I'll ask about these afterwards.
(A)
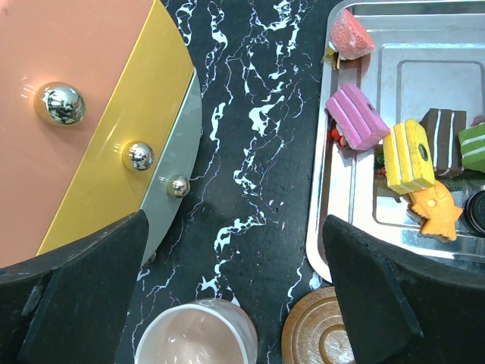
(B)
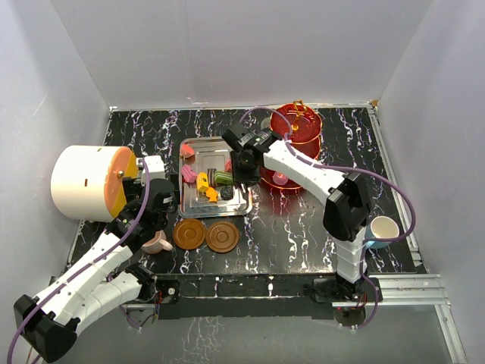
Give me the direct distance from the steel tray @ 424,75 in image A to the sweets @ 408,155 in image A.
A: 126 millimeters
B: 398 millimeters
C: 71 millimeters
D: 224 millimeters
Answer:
A
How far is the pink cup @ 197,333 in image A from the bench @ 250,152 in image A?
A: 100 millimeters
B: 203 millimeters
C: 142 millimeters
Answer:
B
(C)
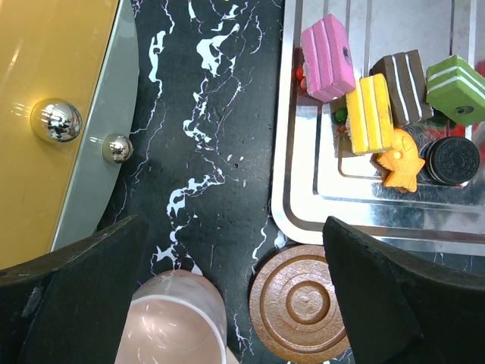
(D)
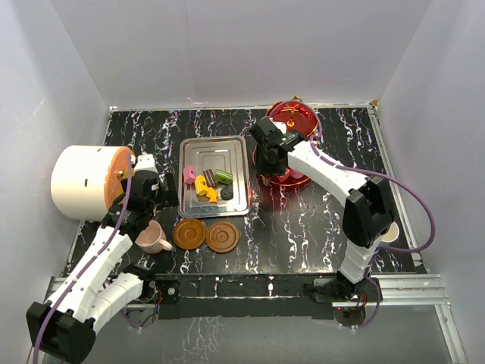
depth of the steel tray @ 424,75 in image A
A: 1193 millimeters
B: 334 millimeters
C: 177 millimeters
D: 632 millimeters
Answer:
B
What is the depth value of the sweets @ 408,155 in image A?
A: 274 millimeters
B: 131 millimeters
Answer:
A
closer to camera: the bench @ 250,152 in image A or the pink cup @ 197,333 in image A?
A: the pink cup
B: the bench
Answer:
A
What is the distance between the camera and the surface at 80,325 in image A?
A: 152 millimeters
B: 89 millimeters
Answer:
B
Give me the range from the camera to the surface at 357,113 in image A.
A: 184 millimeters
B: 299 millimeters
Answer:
B
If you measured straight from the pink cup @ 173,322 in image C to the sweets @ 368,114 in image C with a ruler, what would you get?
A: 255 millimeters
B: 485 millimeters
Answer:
A
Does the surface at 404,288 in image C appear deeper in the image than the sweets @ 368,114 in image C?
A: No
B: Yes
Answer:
A
